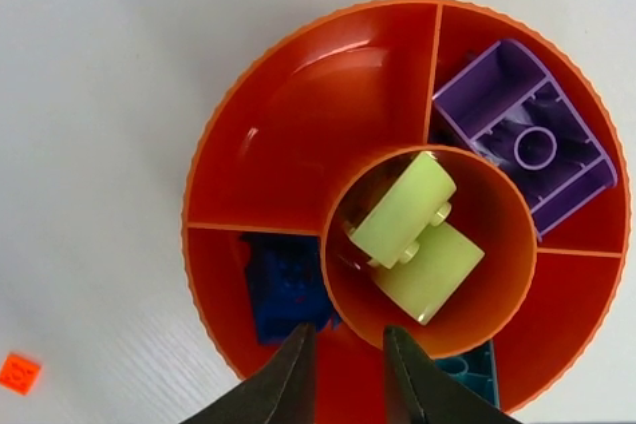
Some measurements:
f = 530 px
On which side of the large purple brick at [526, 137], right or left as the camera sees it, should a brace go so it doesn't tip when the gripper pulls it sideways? left
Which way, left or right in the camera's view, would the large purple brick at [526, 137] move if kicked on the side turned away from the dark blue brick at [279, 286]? left
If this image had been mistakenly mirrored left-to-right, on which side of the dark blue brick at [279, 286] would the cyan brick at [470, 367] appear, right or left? left
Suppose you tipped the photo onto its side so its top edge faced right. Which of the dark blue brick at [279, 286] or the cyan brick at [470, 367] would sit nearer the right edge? the dark blue brick
